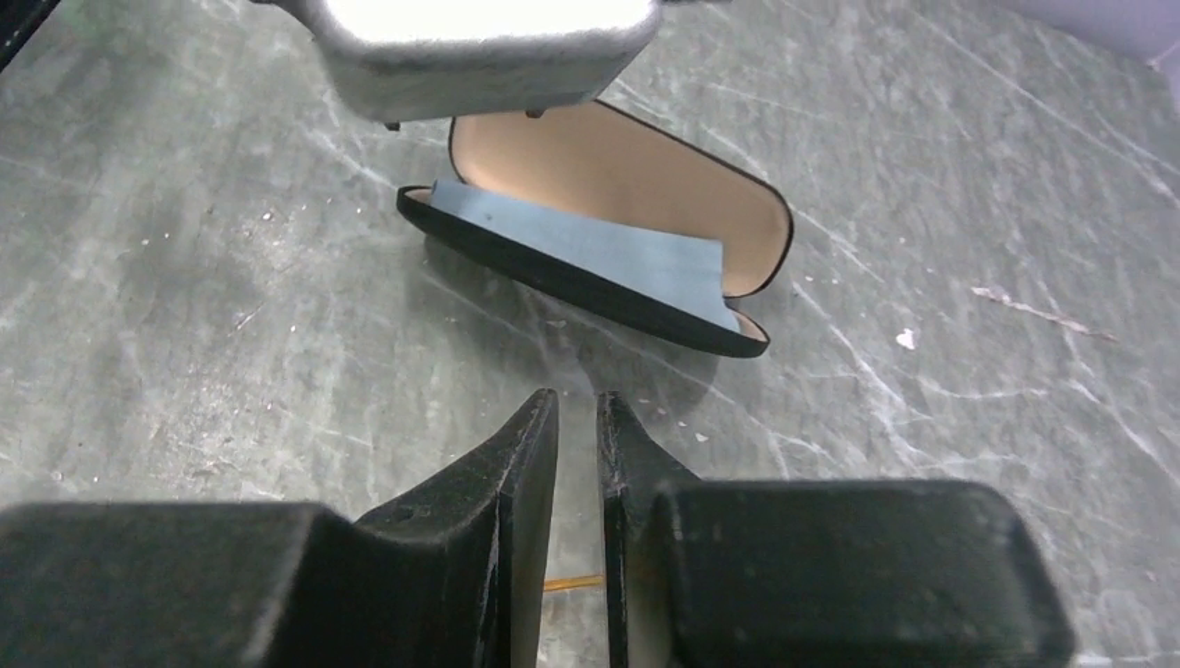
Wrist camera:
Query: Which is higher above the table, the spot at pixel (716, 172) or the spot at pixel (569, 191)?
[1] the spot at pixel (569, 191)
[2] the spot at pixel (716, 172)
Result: 2
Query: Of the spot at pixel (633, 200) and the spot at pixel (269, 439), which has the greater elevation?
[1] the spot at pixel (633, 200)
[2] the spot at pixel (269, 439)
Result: 1
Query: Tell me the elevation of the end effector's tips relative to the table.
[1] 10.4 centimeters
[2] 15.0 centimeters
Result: 1
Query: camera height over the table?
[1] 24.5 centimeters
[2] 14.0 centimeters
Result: 1
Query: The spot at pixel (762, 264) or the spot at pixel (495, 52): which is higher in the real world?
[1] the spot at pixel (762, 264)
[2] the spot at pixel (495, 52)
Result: 2
